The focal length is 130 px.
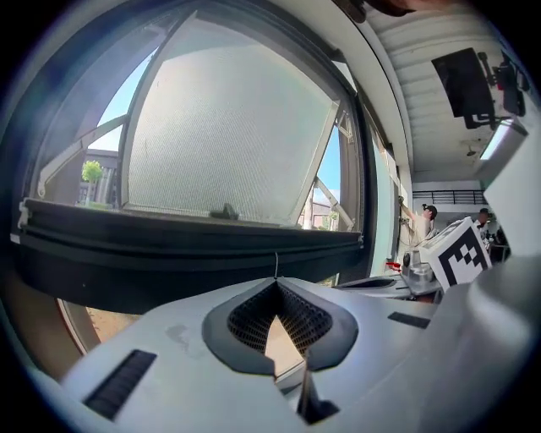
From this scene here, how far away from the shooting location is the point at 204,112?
1.072 feet

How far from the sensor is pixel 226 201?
49.5 centimetres

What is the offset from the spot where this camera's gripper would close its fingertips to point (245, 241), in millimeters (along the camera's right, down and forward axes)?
(-45, -19, 56)

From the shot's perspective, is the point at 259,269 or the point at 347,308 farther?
the point at 259,269

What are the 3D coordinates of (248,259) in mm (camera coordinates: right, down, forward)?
(-33, 60, 170)

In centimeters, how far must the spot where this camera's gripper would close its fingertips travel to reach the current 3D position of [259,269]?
8.4

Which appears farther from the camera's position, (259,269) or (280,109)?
(280,109)

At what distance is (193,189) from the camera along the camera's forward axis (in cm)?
41.3

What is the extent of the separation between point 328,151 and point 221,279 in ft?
2.28

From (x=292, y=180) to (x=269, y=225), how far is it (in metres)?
0.25

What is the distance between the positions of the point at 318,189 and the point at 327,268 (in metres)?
0.42

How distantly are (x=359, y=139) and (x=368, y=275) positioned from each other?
1.869 feet

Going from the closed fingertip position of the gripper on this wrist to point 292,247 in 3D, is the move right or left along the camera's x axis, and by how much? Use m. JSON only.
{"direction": "right", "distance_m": 0.026}

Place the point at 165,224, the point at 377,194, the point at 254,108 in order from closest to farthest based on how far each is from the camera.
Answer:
1. the point at 165,224
2. the point at 254,108
3. the point at 377,194

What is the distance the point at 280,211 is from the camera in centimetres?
65.0

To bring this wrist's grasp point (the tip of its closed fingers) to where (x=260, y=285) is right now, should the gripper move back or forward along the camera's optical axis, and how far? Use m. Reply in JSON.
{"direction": "back", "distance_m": 0.021}

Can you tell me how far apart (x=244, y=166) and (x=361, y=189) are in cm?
46.7

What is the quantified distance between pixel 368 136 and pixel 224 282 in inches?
28.70

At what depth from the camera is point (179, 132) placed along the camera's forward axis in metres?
0.32

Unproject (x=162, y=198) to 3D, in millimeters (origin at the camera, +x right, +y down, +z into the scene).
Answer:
(-387, -61, 365)

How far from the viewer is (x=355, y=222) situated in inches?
17.58

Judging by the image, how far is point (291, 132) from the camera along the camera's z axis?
0.51 metres

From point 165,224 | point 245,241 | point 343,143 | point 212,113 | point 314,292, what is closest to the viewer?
point 314,292

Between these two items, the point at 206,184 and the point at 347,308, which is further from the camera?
the point at 206,184

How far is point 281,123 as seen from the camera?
0.47 meters

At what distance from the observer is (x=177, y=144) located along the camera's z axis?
1.077 ft

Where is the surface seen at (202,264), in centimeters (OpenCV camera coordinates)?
(-8.3, 5.7, 13.4)
